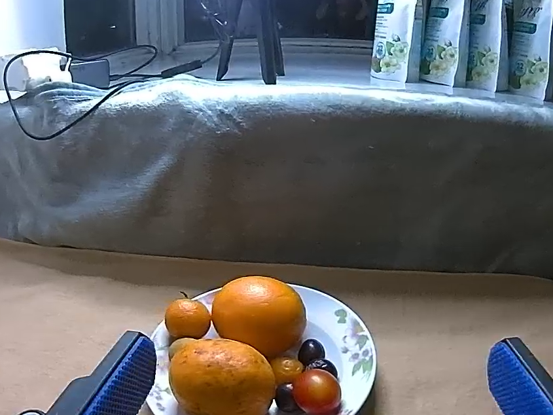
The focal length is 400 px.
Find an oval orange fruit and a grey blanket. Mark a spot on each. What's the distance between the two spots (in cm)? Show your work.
Oval orange fruit: at (222, 383), depth ≈ 22.3 cm
Grey blanket: at (284, 163), depth ≈ 36.2 cm
Gap across the image ≈ 15.2 cm
Depth gap = 36.2 - 22.3 = 13.9 cm
Straight-line distance = √(gap across the image² + depth gap²) = √(15.2² + 13.9²) = 20.6 cm
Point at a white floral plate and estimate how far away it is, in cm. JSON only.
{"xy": [355, 340], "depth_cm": 31.0}
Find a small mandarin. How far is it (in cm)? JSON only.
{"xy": [187, 319], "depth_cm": 29.7}
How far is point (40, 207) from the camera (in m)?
0.400
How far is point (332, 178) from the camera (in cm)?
36.7
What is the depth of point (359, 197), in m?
0.375
